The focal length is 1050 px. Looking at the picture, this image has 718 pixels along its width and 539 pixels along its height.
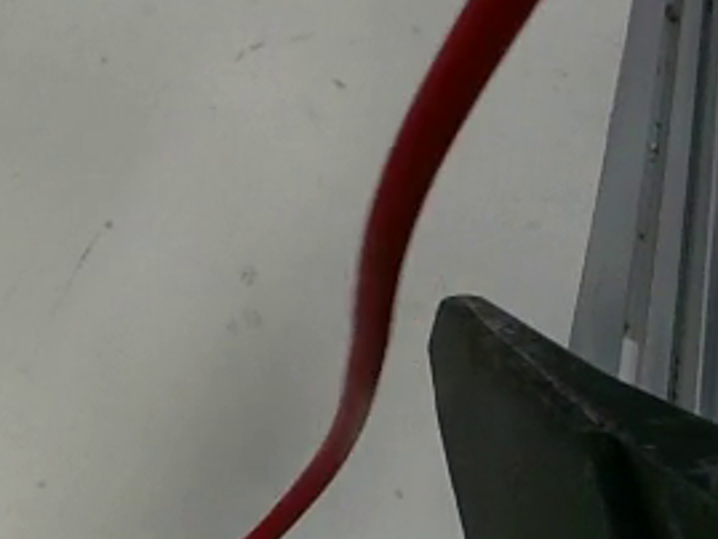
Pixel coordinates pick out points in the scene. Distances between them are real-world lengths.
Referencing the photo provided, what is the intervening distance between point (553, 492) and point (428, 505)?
216mm

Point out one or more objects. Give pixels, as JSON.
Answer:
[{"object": "loose red cable", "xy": [495, 44]}]

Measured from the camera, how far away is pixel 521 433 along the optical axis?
0.378 feet

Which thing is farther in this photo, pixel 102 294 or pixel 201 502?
pixel 102 294

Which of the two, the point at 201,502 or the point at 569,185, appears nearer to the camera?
the point at 201,502

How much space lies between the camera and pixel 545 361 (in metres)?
0.119

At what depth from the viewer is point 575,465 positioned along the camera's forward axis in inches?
3.95

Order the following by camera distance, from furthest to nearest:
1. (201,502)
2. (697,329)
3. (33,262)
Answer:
(697,329) > (33,262) > (201,502)

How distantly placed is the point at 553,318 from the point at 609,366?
0.080ft

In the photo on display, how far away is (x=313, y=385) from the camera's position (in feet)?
1.067

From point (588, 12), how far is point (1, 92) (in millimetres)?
265

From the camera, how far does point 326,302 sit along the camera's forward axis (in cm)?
34.4

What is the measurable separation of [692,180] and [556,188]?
0.253 feet

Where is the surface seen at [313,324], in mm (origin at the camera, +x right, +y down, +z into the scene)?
(-15, 17, 337)

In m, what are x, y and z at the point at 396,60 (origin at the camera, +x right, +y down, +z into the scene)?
(0.014, -0.083, 0.420)

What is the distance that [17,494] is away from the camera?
27.4 centimetres

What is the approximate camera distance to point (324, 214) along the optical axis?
364 mm

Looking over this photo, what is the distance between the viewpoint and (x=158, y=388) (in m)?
0.306
